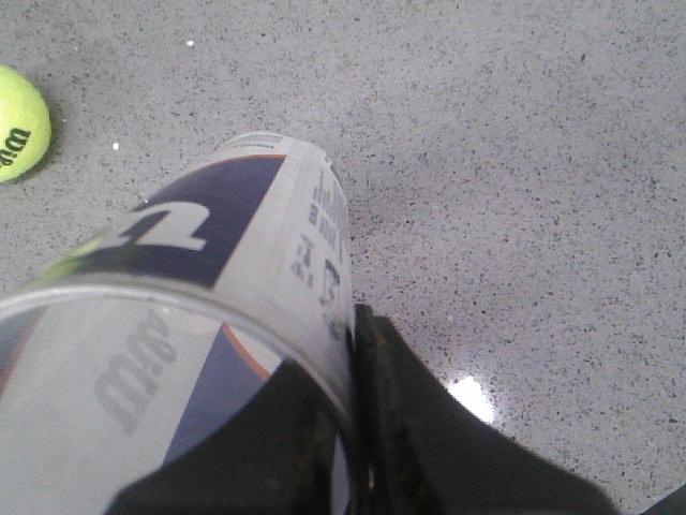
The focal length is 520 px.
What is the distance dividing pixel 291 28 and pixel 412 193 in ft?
0.460

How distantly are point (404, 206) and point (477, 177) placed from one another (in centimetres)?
5.0

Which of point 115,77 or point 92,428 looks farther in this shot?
point 115,77

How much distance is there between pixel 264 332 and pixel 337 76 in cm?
28.5

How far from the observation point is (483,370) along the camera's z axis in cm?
30.1

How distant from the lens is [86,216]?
322mm

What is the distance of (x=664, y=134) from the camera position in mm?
336

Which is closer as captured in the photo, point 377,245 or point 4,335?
point 4,335

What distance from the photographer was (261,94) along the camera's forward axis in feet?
1.125

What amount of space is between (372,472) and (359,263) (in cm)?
23.1

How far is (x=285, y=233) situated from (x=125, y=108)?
268mm

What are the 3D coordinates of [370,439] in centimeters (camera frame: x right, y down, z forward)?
(0.4, 3.5, 9.0)

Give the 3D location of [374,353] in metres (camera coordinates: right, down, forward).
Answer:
(0.006, 0.023, 0.100)

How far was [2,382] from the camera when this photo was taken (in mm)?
121

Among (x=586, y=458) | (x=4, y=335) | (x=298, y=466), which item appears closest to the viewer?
(x=298, y=466)

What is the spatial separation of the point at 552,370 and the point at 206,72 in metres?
0.282

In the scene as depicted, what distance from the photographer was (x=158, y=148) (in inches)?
13.12

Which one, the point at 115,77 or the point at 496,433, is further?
the point at 115,77

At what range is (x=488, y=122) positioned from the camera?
33.8 cm

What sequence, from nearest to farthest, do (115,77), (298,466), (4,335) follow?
(298,466) → (4,335) → (115,77)

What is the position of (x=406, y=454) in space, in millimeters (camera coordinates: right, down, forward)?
(8, 29, 69)

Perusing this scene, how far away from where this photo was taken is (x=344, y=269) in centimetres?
13.8

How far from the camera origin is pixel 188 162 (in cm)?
33.1
